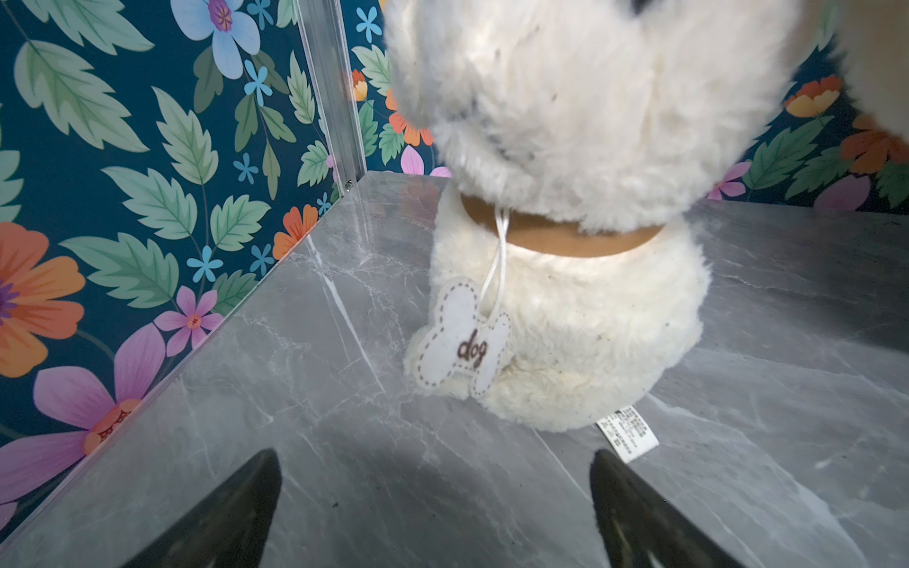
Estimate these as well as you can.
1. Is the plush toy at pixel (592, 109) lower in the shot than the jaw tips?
no
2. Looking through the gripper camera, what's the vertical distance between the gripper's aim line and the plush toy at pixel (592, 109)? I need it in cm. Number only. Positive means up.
+8.9
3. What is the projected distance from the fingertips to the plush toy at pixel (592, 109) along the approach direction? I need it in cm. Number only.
2.5
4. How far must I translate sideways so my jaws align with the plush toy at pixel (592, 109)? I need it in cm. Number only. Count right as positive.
+3.7
